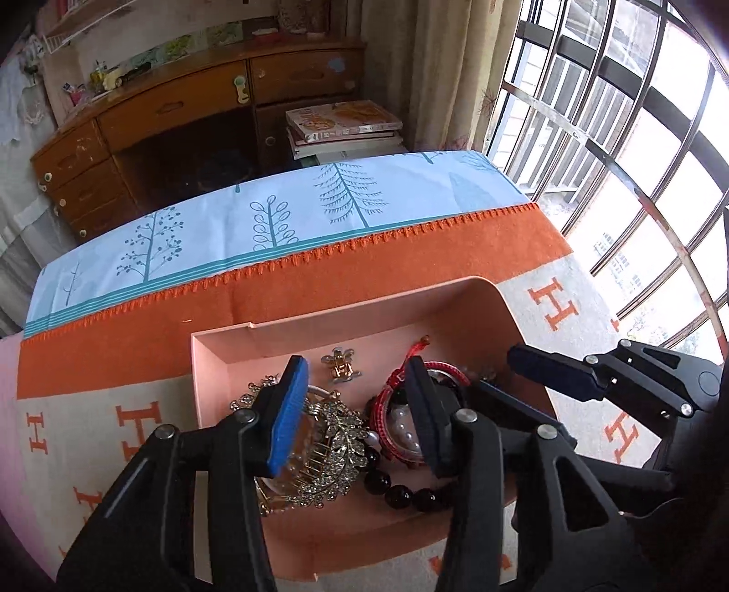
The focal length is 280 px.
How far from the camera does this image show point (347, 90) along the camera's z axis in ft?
2.392

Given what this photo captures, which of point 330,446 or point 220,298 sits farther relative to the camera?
point 220,298

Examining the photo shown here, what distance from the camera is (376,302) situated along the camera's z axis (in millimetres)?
149

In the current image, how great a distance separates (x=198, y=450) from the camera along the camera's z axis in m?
0.063

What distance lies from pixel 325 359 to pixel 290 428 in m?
0.087

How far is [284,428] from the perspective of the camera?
0.080 metres

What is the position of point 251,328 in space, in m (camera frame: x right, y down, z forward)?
(-0.054, 0.022, 0.136)

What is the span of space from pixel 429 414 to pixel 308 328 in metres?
0.088

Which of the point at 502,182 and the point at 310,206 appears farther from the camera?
the point at 502,182

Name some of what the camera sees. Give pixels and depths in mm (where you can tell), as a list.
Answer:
- gold rhinestone comb (328, 446): 119 mm
- red cord bracelet (401, 374)
- small gold clip (340, 364): 169 mm
- orange-and-cream blanket (401, 260): 224 mm
- pink tray (356, 314): 155 mm

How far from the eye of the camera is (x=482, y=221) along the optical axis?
0.844 feet

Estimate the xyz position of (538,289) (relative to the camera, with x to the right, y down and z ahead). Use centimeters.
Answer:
(16.3, 0.3, 21.6)

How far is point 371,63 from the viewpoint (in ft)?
2.153

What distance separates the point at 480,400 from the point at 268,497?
0.380 feet

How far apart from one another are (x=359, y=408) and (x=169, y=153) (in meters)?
1.054

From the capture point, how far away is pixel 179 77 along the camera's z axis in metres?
0.489

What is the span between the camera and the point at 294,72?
623mm

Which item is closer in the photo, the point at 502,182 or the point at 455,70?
the point at 502,182
